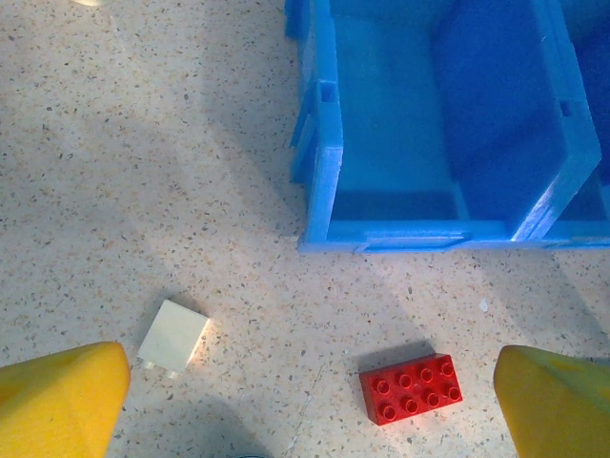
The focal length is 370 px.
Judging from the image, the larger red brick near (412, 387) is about 2.6 in long.
